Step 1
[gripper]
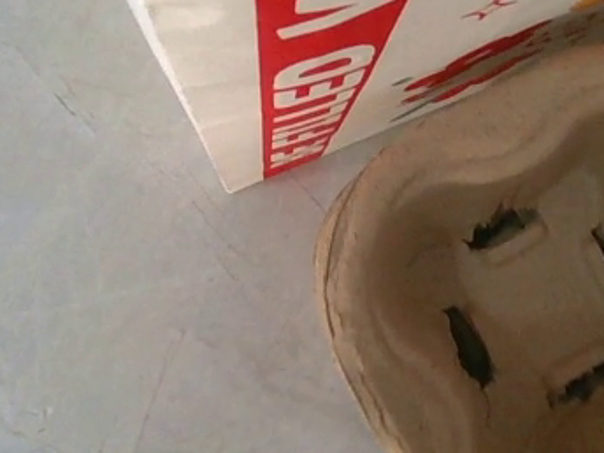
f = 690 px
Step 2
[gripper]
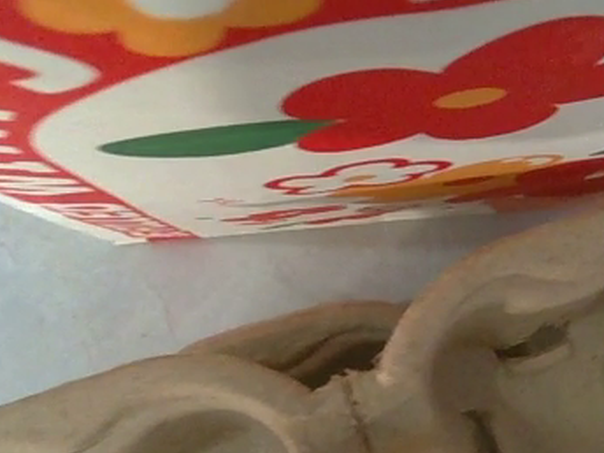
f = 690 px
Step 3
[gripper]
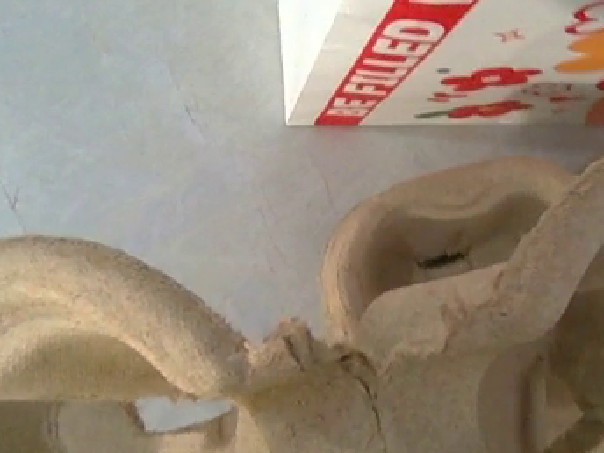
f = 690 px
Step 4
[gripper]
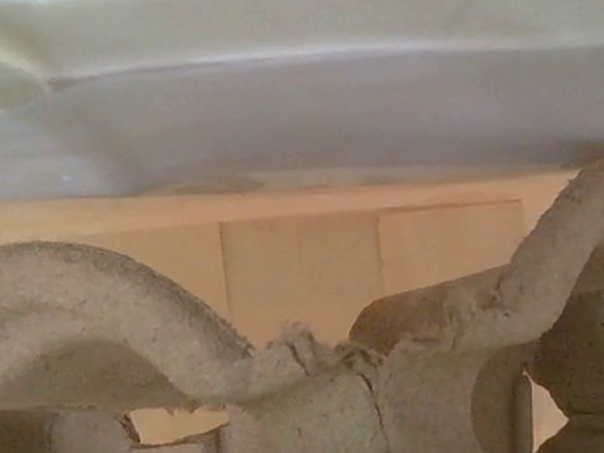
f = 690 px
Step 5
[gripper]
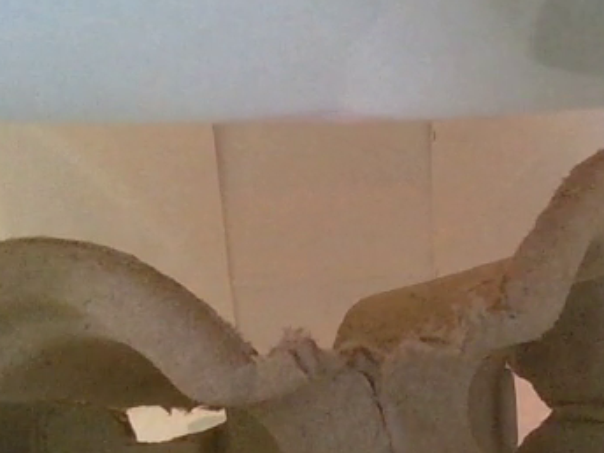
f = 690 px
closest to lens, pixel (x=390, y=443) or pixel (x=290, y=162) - Pixel (x=390, y=443)
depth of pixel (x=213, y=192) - 20.2 centimeters
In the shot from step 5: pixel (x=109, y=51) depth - 20.5 centimeters
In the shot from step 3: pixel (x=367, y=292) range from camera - 23.1 centimeters
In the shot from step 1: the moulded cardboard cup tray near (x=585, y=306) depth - 17.8 centimeters
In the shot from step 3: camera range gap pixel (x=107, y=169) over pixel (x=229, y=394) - 22.9 centimeters
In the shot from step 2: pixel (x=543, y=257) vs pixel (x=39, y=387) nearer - Pixel (x=543, y=257)
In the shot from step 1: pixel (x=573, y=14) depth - 14.0 centimeters
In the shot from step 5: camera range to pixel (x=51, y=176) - 19.9 centimeters
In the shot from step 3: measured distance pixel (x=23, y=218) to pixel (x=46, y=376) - 21.9 centimeters
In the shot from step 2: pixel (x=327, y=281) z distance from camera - 27.1 centimeters
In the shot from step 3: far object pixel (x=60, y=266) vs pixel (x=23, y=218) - Pixel (x=23, y=218)
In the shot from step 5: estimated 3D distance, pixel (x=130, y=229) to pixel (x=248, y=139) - 4.2 centimeters
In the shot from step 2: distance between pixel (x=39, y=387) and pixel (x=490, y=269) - 18.8 centimeters
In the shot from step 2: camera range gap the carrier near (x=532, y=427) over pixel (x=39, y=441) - 3.8 centimeters
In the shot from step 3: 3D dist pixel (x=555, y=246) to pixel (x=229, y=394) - 3.9 centimeters
